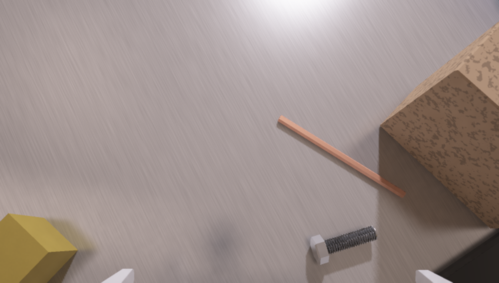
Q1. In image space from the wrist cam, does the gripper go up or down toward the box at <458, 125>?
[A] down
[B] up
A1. B

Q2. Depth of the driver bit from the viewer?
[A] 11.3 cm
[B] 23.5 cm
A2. B

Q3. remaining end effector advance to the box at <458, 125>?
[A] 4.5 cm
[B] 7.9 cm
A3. A

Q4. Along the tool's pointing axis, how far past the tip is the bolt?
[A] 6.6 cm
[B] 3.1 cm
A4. A

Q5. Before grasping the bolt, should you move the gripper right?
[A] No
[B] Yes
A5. B

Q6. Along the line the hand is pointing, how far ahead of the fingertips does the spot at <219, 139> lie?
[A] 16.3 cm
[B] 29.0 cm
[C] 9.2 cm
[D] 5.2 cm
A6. C

